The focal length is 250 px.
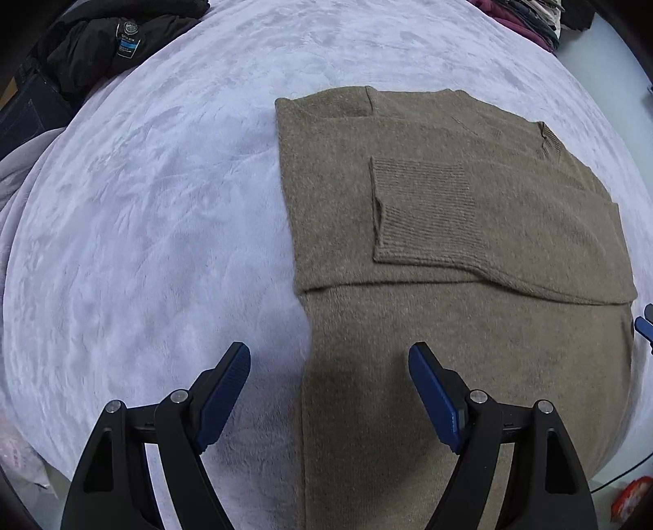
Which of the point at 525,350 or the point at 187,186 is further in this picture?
the point at 187,186

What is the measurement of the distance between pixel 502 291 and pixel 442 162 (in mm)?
110

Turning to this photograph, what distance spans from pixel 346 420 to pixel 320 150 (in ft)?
0.589

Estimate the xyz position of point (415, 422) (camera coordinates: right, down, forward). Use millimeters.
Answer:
(52, 88, 128)

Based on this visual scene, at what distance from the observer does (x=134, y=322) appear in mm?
146

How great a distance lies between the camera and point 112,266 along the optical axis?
15.5 centimetres

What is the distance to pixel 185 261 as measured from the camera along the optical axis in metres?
0.157

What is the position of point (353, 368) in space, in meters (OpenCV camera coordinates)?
(0.014, 0.052, 0.138)

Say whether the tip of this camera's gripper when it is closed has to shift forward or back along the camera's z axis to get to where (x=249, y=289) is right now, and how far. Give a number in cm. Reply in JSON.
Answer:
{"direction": "forward", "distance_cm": 2.3}

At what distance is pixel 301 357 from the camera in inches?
5.71

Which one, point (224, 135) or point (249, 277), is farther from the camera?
point (224, 135)

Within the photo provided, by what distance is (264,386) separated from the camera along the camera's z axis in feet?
0.460

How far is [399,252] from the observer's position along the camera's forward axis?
0.144 meters

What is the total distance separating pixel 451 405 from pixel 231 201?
0.583 feet

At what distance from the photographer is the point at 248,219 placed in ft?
0.539

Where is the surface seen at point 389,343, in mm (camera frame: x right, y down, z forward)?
(35, 38, 141)

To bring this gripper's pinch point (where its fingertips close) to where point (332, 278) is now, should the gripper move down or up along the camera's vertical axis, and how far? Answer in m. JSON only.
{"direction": "up", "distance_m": 0.035}

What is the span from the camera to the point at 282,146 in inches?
6.42

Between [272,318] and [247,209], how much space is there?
0.078 metres

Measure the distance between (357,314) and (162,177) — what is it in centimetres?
19.8

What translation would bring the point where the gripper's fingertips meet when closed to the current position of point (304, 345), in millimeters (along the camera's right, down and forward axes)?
(-14, 5, 16)

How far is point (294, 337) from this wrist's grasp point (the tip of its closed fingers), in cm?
2.7

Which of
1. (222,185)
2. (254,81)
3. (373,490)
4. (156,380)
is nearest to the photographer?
(373,490)

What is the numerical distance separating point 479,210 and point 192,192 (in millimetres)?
219

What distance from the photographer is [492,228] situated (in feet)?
0.506

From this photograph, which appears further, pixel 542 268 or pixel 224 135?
pixel 224 135

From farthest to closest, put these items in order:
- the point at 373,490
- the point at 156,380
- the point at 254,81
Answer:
the point at 254,81 → the point at 156,380 → the point at 373,490
